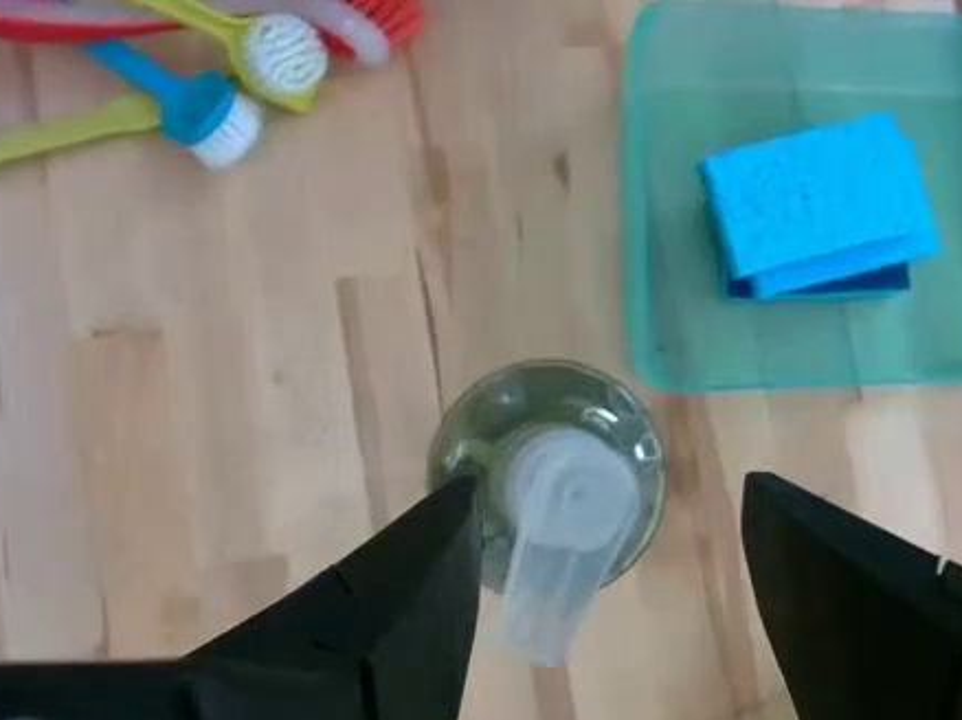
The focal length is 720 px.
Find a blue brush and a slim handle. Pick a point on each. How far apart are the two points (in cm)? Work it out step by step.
Blue brush: at (209, 117), depth ≈ 33.6 cm
Slim handle: at (128, 117), depth ≈ 35.5 cm
Difference in the image plane ≈ 5.1 cm
Depth difference = 35.5 − 33.6 = 1.9 cm
Straight-line distance = √(difference in the image plane² + depth difference²) = √(5.1² + 1.9²) = 5.4 cm
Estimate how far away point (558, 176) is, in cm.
39.0
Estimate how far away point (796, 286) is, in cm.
37.3
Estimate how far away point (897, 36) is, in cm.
36.3
